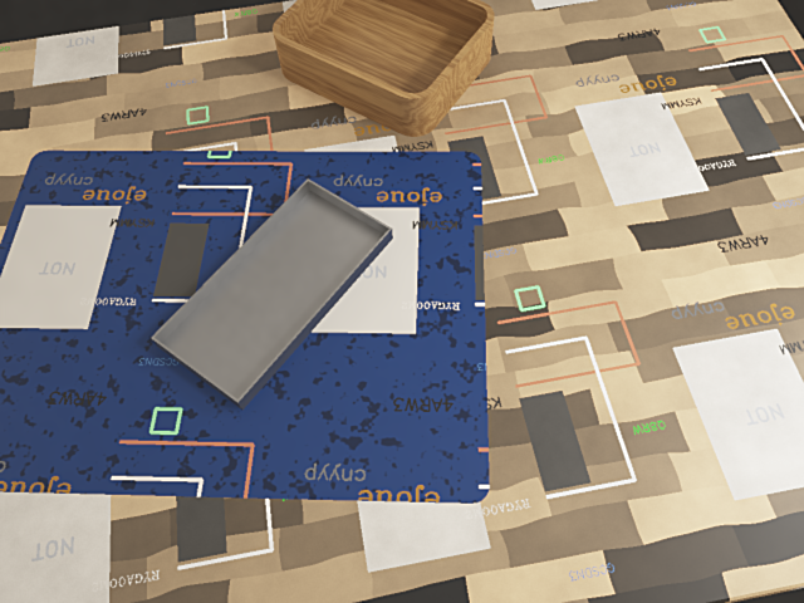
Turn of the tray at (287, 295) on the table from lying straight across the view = 54 deg
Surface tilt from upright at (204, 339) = 90 deg
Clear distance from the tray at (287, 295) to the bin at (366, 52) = 10.9 cm
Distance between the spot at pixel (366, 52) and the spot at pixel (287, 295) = 31.6 cm
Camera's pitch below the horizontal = 61 deg
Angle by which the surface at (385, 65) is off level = 0 deg
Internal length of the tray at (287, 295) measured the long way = 20.9 cm
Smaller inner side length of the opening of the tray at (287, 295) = 9.9 cm
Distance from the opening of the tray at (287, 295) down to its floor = 1.5 cm
